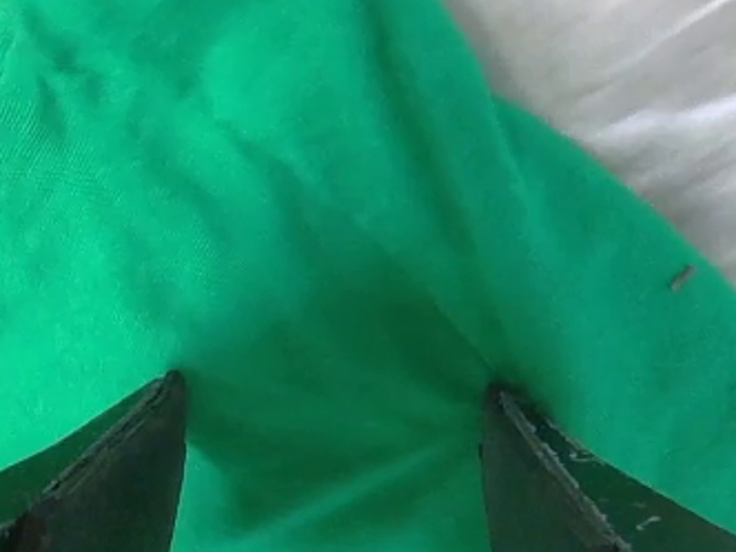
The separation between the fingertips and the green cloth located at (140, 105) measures 2.3 in.
